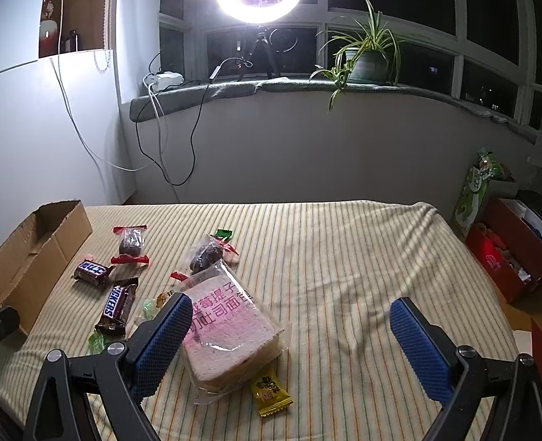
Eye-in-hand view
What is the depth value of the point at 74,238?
13 inches
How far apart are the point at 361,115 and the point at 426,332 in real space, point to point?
26 inches
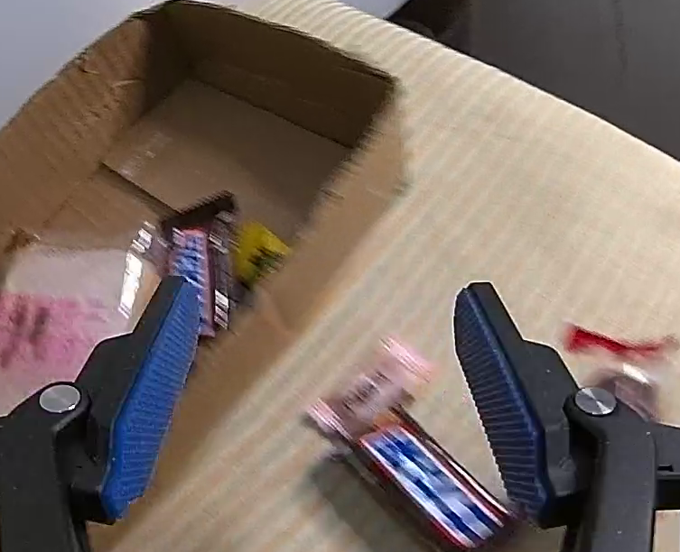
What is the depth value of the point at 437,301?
9 inches
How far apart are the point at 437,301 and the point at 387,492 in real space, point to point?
3 inches
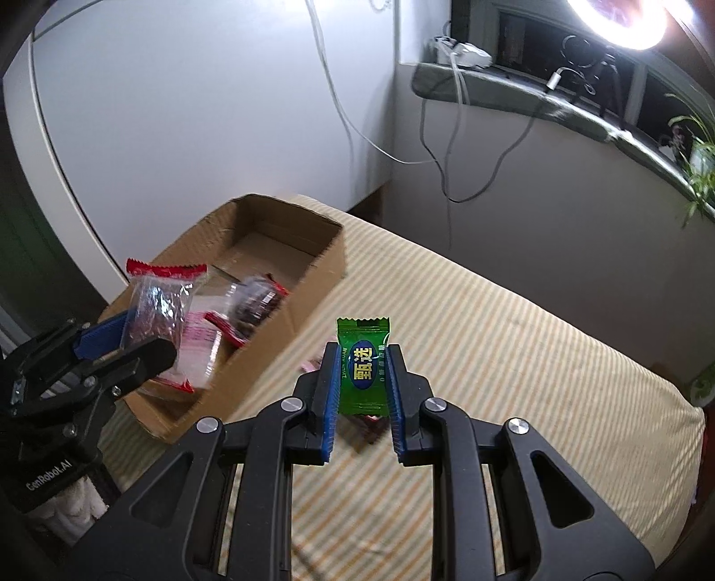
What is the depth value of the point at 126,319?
4 inches
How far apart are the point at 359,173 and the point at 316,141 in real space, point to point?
6 inches
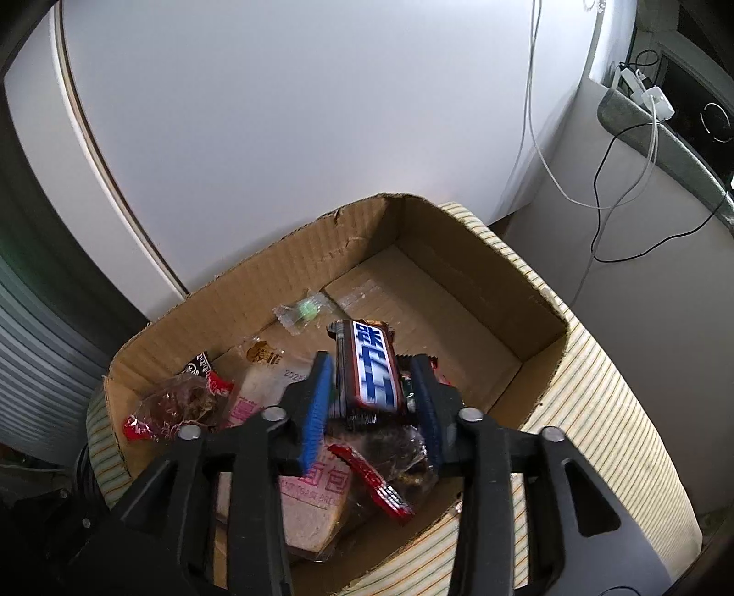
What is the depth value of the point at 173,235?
6 inches
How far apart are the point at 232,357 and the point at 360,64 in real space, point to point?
9 inches
